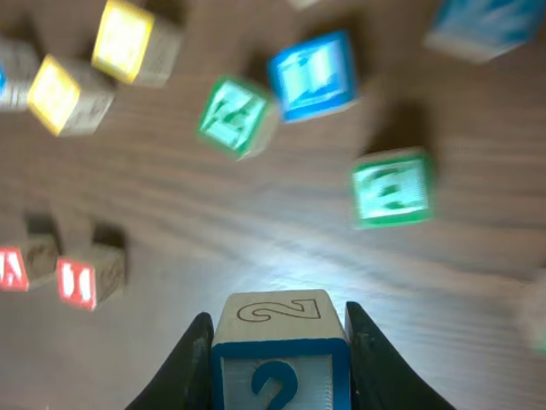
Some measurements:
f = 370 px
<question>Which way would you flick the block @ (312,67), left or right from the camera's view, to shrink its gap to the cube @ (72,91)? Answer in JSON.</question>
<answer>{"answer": "left"}</answer>
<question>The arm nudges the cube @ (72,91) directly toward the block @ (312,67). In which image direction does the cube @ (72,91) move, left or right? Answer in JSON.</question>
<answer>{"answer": "right"}</answer>
